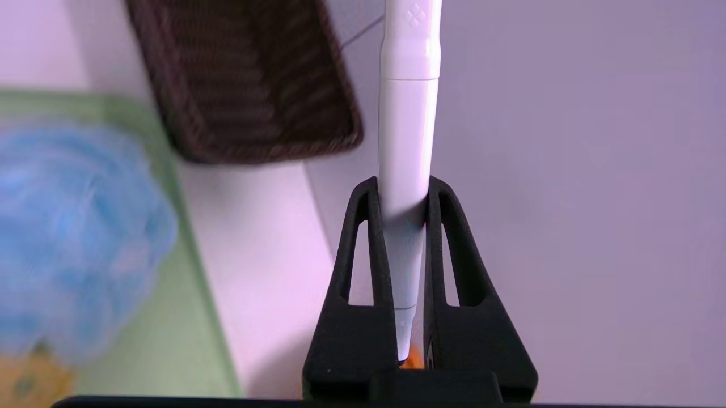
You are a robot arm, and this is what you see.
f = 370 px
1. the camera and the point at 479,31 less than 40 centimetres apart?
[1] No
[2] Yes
[2] Yes
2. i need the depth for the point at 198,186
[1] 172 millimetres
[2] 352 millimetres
[2] 352 millimetres
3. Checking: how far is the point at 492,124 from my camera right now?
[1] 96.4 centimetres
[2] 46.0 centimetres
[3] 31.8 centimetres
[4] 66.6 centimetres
[3] 31.8 centimetres
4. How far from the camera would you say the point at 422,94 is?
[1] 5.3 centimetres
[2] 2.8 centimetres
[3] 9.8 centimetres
[3] 9.8 centimetres
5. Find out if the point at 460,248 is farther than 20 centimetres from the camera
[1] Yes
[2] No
[2] No
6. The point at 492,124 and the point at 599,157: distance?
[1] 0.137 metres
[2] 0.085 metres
[2] 0.085 metres
